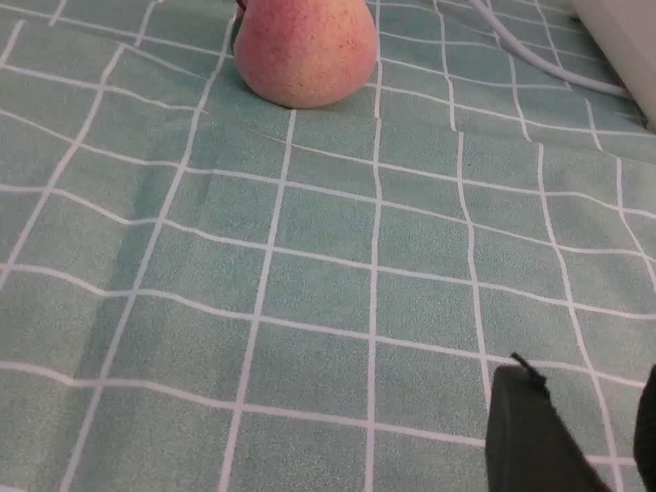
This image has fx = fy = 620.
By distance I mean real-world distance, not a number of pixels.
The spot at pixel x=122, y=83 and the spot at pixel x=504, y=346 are 9 inches apart.
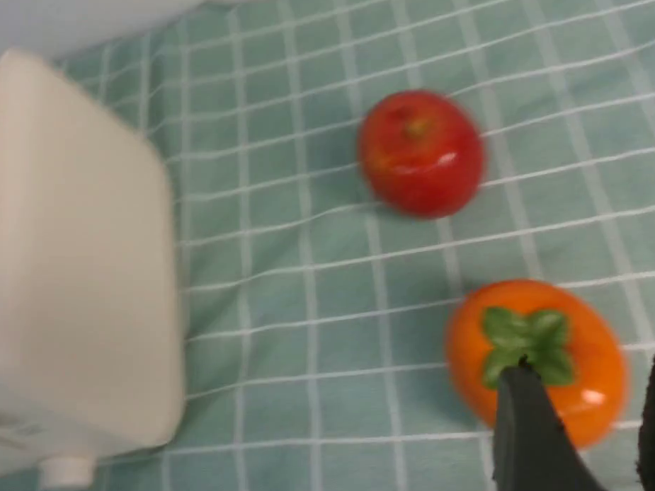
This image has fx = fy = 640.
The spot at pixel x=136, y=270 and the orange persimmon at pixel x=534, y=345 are 10 inches apart.
